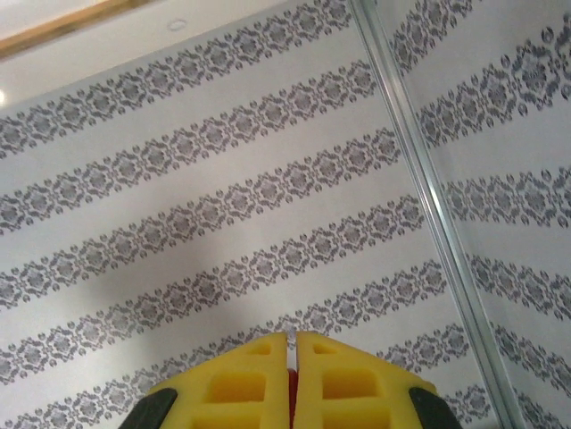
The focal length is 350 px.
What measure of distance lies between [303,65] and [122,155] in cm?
38.4

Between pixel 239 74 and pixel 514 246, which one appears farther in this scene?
pixel 239 74

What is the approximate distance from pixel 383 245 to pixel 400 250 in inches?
1.36

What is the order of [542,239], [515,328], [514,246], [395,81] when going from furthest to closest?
[395,81]
[515,328]
[514,246]
[542,239]

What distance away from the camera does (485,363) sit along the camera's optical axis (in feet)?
2.20

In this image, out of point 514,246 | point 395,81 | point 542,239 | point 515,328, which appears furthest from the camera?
point 395,81

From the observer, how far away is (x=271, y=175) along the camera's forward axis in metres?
0.67

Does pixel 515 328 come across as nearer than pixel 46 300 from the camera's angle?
Yes

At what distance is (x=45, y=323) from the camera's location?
2.189 ft

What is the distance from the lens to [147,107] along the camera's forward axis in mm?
664

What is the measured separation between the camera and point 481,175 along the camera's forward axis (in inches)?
19.84

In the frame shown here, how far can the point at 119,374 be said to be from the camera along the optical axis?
67.5 centimetres

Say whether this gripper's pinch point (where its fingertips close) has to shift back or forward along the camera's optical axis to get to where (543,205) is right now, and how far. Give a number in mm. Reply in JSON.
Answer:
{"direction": "forward", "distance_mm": 313}

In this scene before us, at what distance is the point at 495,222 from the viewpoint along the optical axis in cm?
51.1

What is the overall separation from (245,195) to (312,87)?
0.24 metres

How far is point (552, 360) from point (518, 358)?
3.81 inches

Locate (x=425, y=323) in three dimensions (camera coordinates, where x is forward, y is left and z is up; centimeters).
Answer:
(68.4, -27.3, -20.5)

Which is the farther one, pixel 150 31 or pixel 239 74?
pixel 150 31

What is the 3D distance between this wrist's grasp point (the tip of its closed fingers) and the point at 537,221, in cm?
45.3

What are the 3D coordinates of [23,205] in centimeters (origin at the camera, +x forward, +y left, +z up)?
(66.0, 49.8, 2.5)

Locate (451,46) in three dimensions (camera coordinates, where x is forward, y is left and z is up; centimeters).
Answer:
(46.0, -21.9, 22.6)

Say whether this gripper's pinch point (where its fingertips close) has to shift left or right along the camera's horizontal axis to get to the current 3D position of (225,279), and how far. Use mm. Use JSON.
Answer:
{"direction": "left", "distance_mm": 117}

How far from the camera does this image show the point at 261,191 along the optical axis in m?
0.67

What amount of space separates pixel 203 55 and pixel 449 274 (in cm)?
62.6

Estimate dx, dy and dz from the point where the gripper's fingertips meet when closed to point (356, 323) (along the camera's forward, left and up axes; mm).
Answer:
(590, -137, -169)

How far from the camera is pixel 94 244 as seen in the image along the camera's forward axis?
667mm

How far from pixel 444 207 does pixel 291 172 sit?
0.956 feet
